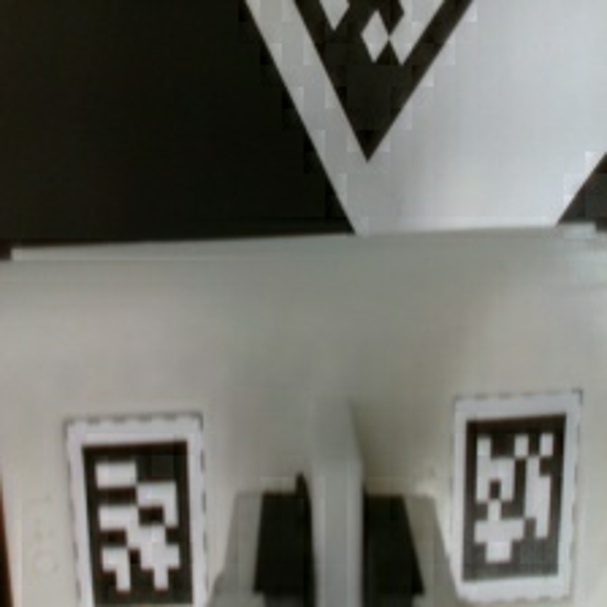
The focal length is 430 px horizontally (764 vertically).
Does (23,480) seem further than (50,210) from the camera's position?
No

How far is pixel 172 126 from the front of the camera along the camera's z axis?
0.132m

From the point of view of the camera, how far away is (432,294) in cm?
7.8

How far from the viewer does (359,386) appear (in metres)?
0.080

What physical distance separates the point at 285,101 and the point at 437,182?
5.1cm

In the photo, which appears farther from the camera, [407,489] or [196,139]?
[196,139]

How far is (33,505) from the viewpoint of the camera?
0.266 ft

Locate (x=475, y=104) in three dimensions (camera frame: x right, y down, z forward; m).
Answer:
(0.054, -0.035, 0.138)

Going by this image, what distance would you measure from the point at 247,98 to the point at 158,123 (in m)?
0.028

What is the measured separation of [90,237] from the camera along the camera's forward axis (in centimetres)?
13.4

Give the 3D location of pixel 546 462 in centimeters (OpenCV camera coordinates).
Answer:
(4.6, 1.8, 8.3)

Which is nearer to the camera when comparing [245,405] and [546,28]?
[245,405]

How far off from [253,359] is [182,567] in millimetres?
27

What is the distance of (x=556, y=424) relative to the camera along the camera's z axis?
82 millimetres

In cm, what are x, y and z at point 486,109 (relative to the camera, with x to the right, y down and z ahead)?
(5.7, -3.4, 13.8)

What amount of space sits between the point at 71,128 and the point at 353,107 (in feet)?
0.283

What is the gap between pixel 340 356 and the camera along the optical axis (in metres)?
0.079

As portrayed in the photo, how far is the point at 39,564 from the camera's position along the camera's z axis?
0.083 meters

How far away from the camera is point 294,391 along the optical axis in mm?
80
